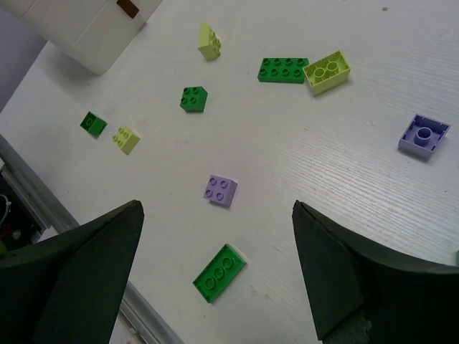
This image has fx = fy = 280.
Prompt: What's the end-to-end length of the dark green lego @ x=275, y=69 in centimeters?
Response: My estimate is 6.0 cm.

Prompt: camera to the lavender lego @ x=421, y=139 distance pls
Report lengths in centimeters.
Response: Somewhere near 26.8 cm.

